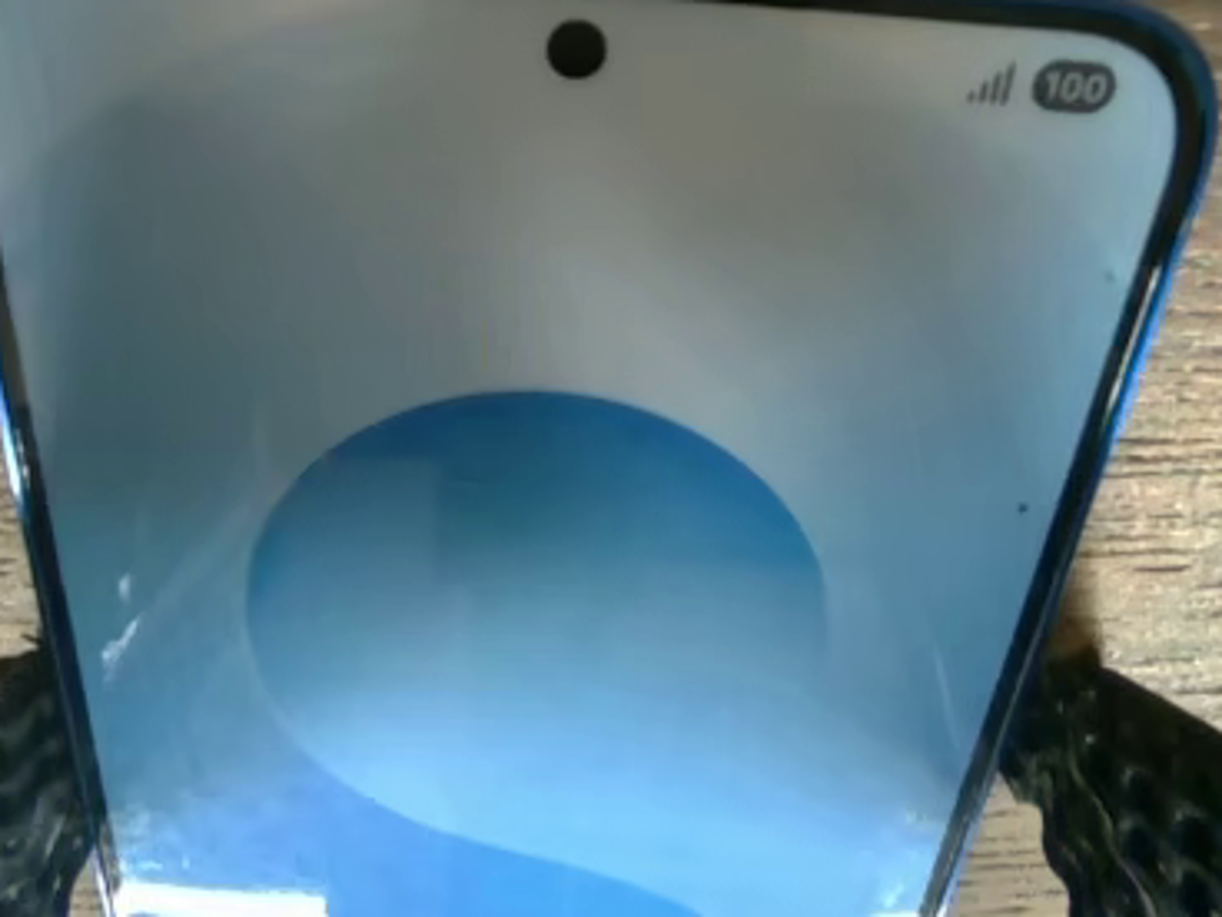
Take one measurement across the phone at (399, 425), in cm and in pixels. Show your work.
True span ≈ 7.4 cm
Endpoints: (2, 420), (1111, 436)
Span in the image = √((1111 - 2)² + (436 - 420)²) = 1109 px
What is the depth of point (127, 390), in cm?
6.9
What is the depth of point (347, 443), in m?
0.070
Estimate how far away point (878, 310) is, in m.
0.066
